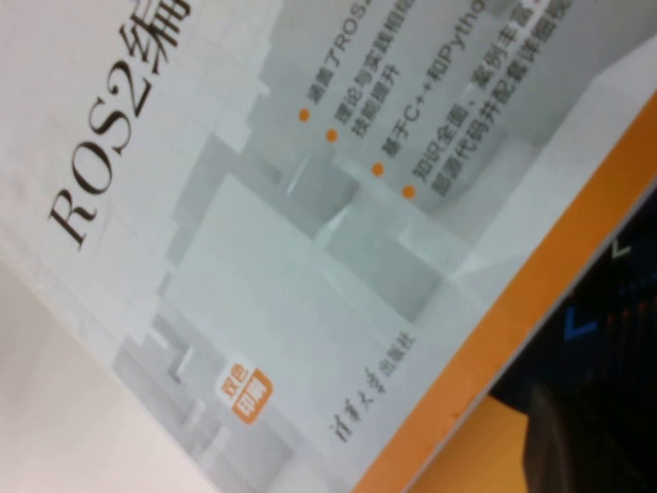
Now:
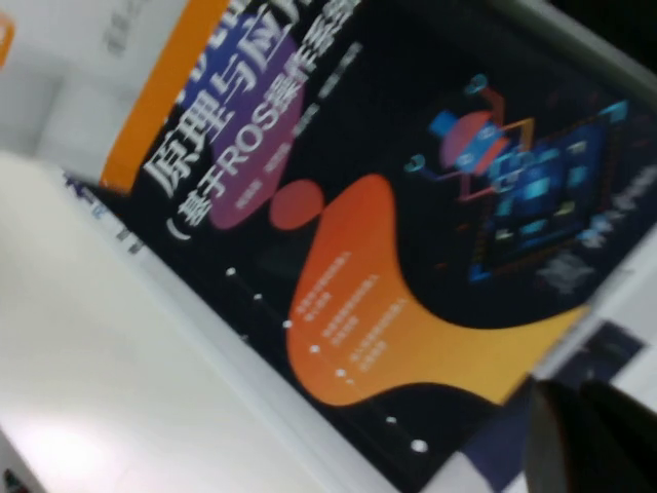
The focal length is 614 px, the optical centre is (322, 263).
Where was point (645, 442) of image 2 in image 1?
on the gripper
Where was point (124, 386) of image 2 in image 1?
[99, 451]
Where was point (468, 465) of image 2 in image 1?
out of view
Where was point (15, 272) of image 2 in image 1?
out of view
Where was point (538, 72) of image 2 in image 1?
out of view
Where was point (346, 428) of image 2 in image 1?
out of view
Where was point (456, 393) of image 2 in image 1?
out of view
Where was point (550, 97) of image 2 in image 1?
out of view
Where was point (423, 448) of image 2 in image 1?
out of view
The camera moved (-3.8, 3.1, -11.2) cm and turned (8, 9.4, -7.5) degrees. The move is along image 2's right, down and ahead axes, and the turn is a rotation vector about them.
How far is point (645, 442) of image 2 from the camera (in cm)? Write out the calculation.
Match in image 1: it moves with the camera, so can't triangulate
Estimated depth ≈ 8.7 cm
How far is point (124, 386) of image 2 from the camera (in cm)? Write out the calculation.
Match in image 1: (99, 451)
Lens distortion: small
With the camera's turn undone = (99, 451) rotated by (-8, -9.4, 7.5) degrees = (-73, 527)
Parallax in x = -73 - 124 = -197 px
Pixels from centre = -73 - 322 = -395 px
Depth = (focal length · move right - pixels from centre · move ahead) / parallax = (614 · (-3.8) - (-395) · (-11.2)) / (-197) = (-2333.2 - 4424) / (-197) = -6757.2 / (-197) = 34.3 cm
